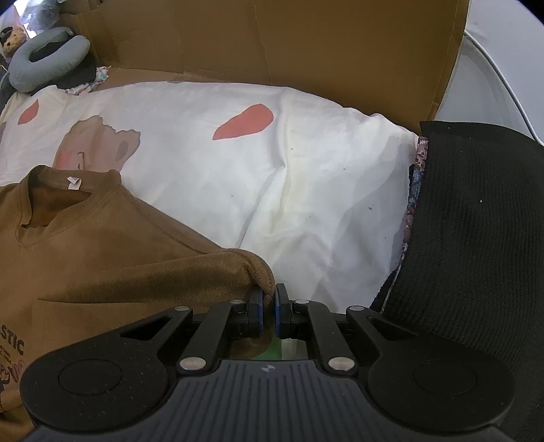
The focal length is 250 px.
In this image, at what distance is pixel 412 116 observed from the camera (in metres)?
0.247

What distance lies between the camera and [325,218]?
204 mm

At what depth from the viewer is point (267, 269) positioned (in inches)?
5.57

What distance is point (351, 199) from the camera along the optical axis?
0.692 feet

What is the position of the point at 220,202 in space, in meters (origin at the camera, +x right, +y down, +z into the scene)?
(-0.044, -0.025, 0.222)

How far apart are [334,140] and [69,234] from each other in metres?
0.273

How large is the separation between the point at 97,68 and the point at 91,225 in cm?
62.5

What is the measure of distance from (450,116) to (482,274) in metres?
0.238

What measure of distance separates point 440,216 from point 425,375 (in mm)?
79

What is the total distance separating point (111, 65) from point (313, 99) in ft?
2.074

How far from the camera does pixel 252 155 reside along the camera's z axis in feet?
0.809

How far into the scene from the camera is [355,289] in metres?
0.174

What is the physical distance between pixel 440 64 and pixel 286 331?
0.277 metres

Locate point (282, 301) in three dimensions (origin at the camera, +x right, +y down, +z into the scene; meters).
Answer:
(0.005, 0.031, 0.109)

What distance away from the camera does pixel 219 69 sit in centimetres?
36.5

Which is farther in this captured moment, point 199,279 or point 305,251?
point 305,251

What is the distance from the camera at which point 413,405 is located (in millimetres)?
38

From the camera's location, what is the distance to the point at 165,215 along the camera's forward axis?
0.603ft

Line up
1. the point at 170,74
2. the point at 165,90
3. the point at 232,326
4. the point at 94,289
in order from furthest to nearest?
the point at 170,74, the point at 165,90, the point at 94,289, the point at 232,326

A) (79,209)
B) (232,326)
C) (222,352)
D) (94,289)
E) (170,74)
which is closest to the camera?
(222,352)

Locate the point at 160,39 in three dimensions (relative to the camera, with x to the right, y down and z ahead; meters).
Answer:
(-0.221, -0.384, 0.368)

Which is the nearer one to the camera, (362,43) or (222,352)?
(222,352)
